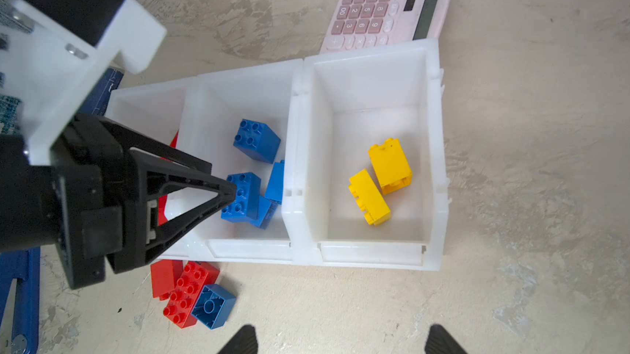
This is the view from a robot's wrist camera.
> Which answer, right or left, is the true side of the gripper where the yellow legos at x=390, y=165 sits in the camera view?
right
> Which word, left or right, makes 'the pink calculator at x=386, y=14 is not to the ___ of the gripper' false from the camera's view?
right
